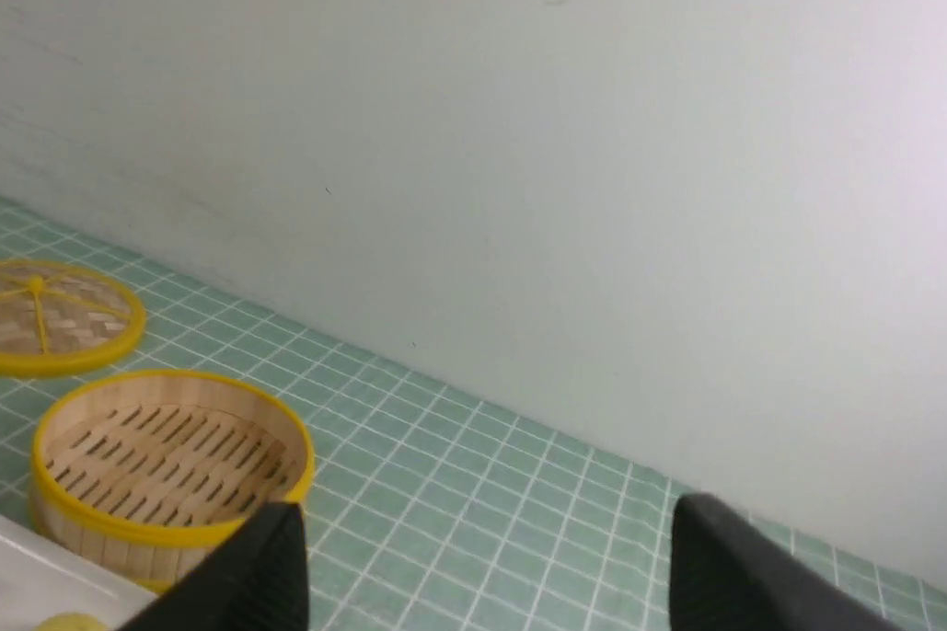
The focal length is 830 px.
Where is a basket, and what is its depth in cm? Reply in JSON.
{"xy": [167, 448], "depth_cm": 75.5}
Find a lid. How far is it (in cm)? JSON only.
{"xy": [28, 319], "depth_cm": 86.7}
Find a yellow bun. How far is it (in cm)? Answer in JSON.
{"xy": [82, 629], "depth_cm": 54.5}
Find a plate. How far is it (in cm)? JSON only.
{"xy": [45, 581], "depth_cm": 61.3}
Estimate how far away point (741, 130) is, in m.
0.80
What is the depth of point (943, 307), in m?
0.81
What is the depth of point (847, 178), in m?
0.79
